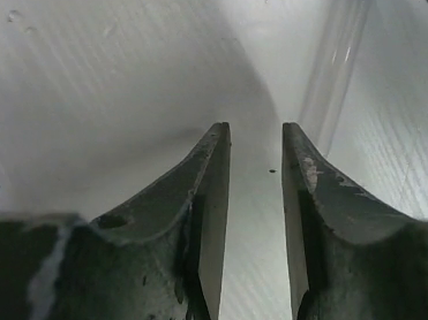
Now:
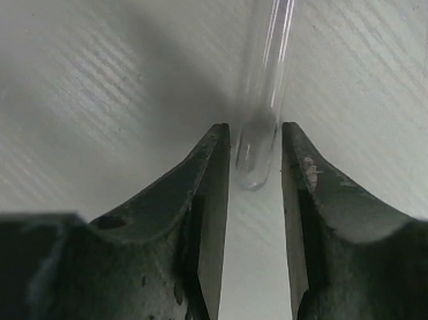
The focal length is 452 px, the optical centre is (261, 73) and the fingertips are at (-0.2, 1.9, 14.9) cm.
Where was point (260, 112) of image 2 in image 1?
[322, 111]
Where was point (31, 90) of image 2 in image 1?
[136, 33]
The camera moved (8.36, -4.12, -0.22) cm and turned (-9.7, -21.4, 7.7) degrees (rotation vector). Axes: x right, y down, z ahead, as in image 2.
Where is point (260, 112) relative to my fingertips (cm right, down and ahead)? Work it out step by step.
Match in image 1: (322, 111)
Lens distortion: small
With the camera's turn undone = (322, 111) rotated by (9.7, 21.4, -7.7) degrees = (513, 11)
Shift in x = 513 - 260 = 253 px
Pixels from centre = 513 - 261 = 252 px
Depth = (focal length * move right - pixels from centre * move ahead) / shift = (452 * 8.36 - 252 * (-0.22)) / 253 = (3778.72 - (-55.44)) / 253 = 3834.16 / 253 = 15.2 cm
Right of the camera = (x - centre x) * depth / focal length = (260 - 261) * 15.2 / 452 = 0.0 cm
Down from the camera = (y - centre y) * depth / focal length = (112 - 73) * 15.2 / 452 = 1.3 cm
Offset = (right, down, depth) - fingertips = (0.0, 1.3, 15.2) - (-0.2, 1.9, 14.9) = (0.2, -0.6, 0.3) cm
Is that point where the fingertips would close? maybe
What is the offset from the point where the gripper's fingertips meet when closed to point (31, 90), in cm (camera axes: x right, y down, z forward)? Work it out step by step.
Match in image 1: (136, 33)
Lens distortion: small
With the camera's turn undone = (136, 33) rotated by (9.7, 21.4, -7.7) degrees = (298, -38)
Shift in x = 298 - 31 = 267 px
Pixels from centre = 298 - 261 = 37 px
Depth = (focal length * move right - pixels from centre * move ahead) / shift = (452 * 8.36 - 37 * (-0.22)) / 267 = (3778.72 - (-8.14)) / 267 = 3786.86 / 267 = 14.2 cm
Right of the camera = (x - centre x) * depth / focal length = (31 - 261) * 14.2 / 452 = -7.2 cm
Down from the camera = (y - centre y) * depth / focal length = (90 - 73) * 14.2 / 452 = 0.5 cm
Offset = (right, down, depth) - fingertips = (-7.2, 0.5, 14.2) - (-0.2, 1.9, 14.9) = (-7.0, -1.4, -0.7) cm
Is that point where the fingertips would close? no
